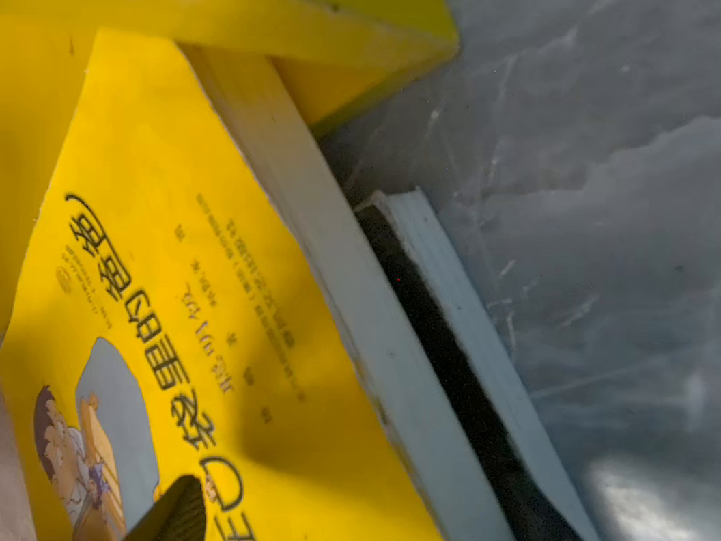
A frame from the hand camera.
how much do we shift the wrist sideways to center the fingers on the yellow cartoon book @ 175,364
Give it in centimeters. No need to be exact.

Left 4 cm

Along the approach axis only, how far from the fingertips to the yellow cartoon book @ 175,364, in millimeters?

Approx. 25 mm

